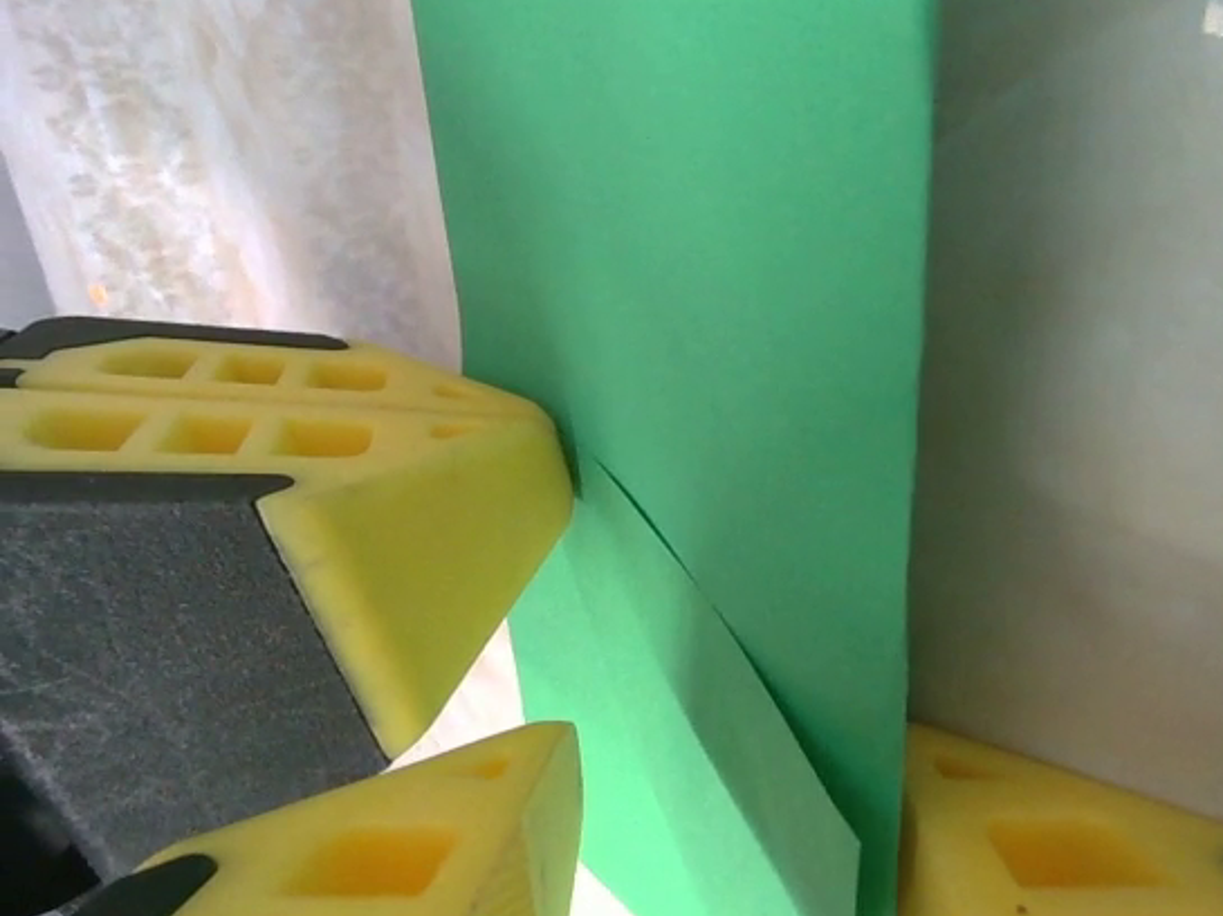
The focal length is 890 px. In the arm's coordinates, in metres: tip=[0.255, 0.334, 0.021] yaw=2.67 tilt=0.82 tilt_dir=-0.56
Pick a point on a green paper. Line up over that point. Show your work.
Green paper: pixel (676, 72)
Where the gripper would land: (736, 754)
Offset right in the image ≈ -0.006 m
Offset up in the image ≈ 0.067 m
Image right, in the arm's axes = (cos(yaw), sin(yaw)) = (cos(2.67), sin(2.67)) = (-0.891, 0.454)
Image up, in the arm's axes = (-sin(yaw), cos(yaw)) = (-0.454, -0.891)
Move = offset right × image right + offset up × image up = -0.006 × (-0.891, 0.454) + 0.067 × (-0.454, -0.891) = (-0.025, -0.062) m
Target = tip + move = (0.255, 0.334) + (-0.025, -0.062) = (0.230, 0.272) m
Length of the move = √((-0.025)² + (-0.062)²) = 0.067 m
Lined up before the move (within 0.02 m)? 0.067 ≥ 0.02, so no
